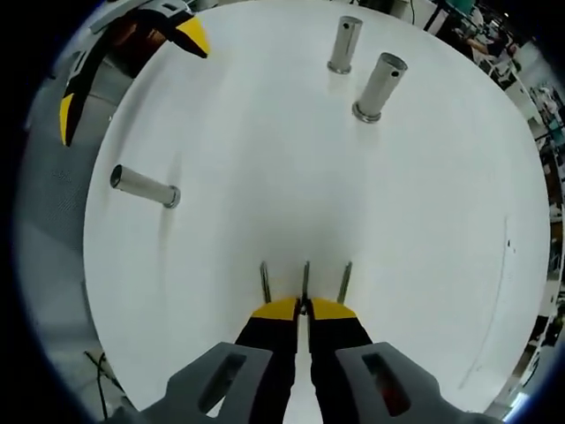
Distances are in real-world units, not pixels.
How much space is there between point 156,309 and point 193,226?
8.8cm

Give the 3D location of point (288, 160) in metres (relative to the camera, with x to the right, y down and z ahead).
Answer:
(-0.004, -0.041, 0.133)

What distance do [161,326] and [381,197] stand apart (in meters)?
0.22

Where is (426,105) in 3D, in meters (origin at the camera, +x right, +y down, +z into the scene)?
(0.150, -0.126, 0.145)

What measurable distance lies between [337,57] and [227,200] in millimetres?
166

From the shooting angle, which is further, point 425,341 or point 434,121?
point 434,121

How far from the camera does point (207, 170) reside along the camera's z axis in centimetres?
13.2

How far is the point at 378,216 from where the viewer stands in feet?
0.42

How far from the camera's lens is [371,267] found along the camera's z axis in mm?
124

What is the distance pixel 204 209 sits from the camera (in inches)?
5.03

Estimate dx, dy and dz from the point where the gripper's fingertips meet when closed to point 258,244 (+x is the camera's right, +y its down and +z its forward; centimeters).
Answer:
(-2.9, -4.3, 0.0)

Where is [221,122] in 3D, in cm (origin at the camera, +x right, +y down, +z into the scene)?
(-6.2, -8.0, 13.7)

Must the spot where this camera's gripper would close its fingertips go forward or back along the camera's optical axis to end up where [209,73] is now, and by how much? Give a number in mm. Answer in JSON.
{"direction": "forward", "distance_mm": 20}

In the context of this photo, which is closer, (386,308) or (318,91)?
(386,308)

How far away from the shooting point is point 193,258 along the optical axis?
0.405 ft

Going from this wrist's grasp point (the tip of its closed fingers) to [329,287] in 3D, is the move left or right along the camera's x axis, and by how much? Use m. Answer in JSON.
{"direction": "right", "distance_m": 0.020}

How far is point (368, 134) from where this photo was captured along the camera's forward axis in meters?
0.14

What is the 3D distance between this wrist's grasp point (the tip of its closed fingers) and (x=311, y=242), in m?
0.04

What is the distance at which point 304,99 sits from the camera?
0.14 meters

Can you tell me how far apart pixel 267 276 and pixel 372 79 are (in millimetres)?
159

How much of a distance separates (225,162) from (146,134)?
11.2cm

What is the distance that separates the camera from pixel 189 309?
0.12 meters

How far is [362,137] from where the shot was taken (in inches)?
5.37

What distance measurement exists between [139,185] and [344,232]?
0.457 ft
